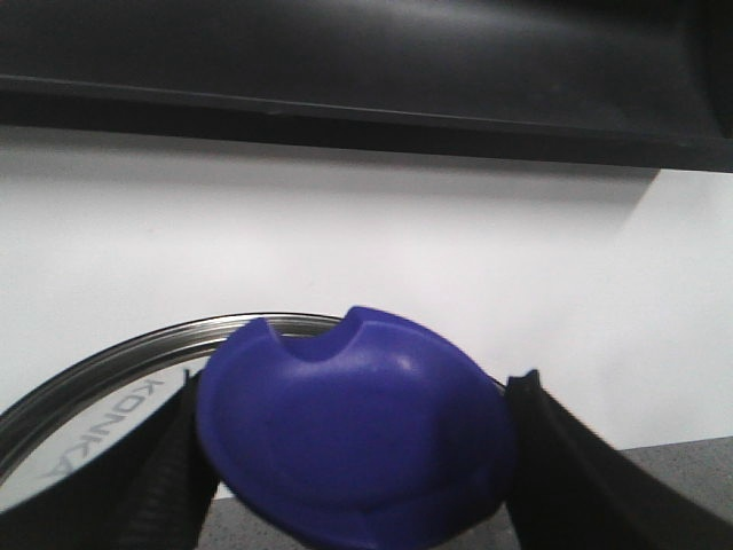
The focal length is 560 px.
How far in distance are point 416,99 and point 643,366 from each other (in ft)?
1.203

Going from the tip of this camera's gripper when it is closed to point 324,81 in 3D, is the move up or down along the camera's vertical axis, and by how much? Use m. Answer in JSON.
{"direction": "up", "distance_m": 0.116}

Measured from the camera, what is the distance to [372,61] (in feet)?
0.943

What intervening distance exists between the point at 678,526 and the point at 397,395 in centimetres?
5.4

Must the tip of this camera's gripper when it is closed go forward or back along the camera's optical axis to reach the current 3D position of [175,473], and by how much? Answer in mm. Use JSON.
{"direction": "back", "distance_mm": 24}

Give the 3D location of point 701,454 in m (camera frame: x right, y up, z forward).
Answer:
(0.336, -0.203, 0.574)

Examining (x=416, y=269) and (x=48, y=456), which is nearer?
(x=48, y=456)

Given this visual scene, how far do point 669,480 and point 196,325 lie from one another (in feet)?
1.719

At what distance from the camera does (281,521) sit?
0.301ft

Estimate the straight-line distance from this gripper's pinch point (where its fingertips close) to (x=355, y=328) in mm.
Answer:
18

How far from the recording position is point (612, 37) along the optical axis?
0.339 m

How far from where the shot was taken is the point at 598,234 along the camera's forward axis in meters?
0.437

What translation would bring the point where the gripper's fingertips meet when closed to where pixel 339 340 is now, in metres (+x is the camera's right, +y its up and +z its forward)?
(-0.005, 0.014, 0.004)

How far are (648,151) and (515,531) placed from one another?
0.969ft

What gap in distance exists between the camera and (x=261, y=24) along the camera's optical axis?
273 mm

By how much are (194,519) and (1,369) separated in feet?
1.052

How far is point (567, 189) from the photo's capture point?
16.17 inches

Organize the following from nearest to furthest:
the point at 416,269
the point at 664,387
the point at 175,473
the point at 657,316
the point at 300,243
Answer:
1. the point at 175,473
2. the point at 300,243
3. the point at 416,269
4. the point at 657,316
5. the point at 664,387

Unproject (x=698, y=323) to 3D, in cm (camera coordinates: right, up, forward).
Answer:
(29.6, -6.4, 51.1)

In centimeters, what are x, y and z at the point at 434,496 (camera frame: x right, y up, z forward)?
(1.2, -4.3, 10.1)

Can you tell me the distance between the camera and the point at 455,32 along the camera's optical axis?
12.03 inches

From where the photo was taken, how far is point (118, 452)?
0.232 ft

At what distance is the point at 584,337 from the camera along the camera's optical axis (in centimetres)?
48.1

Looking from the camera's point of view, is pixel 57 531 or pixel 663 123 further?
pixel 663 123

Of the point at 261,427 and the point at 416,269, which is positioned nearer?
the point at 261,427

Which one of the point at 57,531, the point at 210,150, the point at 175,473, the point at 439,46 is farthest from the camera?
the point at 210,150
